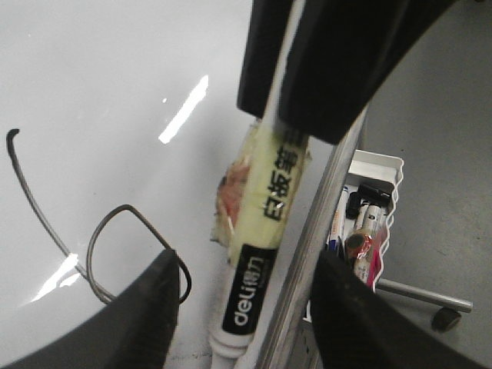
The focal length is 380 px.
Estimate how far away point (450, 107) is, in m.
1.520
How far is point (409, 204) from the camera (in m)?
1.291
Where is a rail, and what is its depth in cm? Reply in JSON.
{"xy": [307, 254], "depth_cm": 24.3}
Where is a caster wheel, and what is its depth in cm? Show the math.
Location: (442, 315)
Edge pixels: (439, 332), (451, 308)
Size in pixels = sqrt((451 - 439)**2 + (332 - 308)**2) = 27 px
True size ~ 7.1 cm
Distance from the camera = focal length * true size / size in pixels = 380 * 7.1 / 27 = 99.9 cm
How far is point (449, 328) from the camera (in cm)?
101.4
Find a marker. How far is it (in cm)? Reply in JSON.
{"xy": [250, 292], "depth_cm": 10.7}
